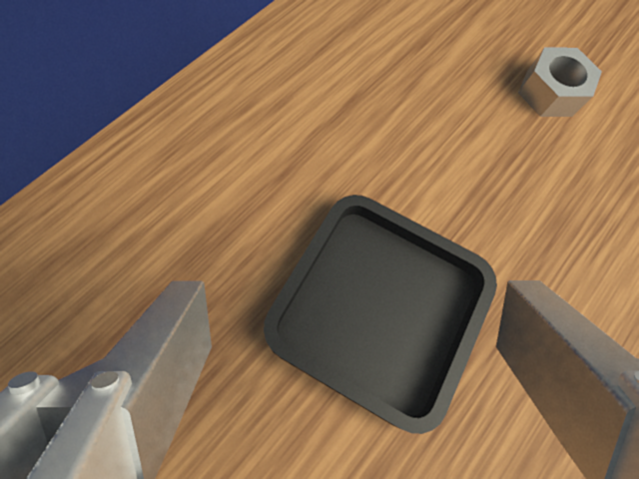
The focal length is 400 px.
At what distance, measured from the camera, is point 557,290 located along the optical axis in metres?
0.226

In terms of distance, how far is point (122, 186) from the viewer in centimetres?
23.3

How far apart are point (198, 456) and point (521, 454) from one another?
156 millimetres

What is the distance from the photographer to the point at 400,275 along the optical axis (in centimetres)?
22.1

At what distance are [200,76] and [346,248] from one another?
0.150m

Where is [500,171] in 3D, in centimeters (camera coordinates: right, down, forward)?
(11.3, -4.3, 25.1)

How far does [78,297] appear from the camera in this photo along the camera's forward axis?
0.691ft

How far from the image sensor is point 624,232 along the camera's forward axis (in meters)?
0.241

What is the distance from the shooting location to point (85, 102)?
114.5cm

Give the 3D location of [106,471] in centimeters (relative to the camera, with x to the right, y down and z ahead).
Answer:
(-3.5, 3.8, 6.5)

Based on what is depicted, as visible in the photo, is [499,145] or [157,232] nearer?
[157,232]

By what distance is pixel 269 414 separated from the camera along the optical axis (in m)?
0.197

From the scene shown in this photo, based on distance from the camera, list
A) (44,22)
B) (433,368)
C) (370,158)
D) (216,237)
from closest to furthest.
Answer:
1. (433,368)
2. (216,237)
3. (370,158)
4. (44,22)

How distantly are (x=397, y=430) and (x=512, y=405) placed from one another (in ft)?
0.199

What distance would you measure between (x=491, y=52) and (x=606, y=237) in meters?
0.146

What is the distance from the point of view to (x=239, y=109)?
0.256 m

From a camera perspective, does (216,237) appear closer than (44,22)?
Yes
